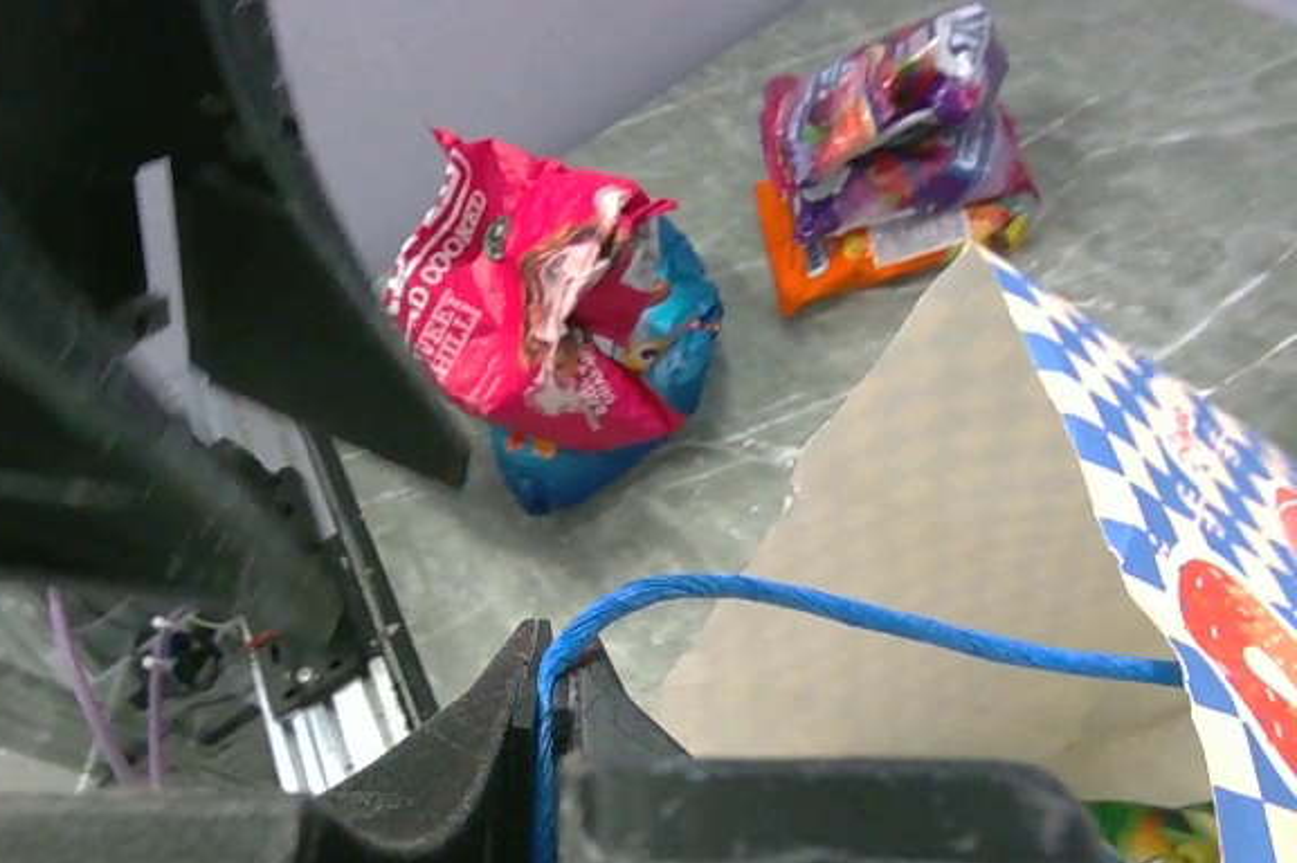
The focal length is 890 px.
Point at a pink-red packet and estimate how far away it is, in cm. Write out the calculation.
Location: (536, 279)
Edge pixels: (511, 430), (588, 172)
Apparent size = sqrt((588 - 511)**2 + (430 - 172)**2) = 269 px
Physical size ~ 15.0 cm
Distance = focal length * physical size / apparent size = 890 * 15.0 / 269 = 49.6 cm
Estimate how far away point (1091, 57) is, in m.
0.62
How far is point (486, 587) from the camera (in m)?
0.57
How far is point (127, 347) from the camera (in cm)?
21.0
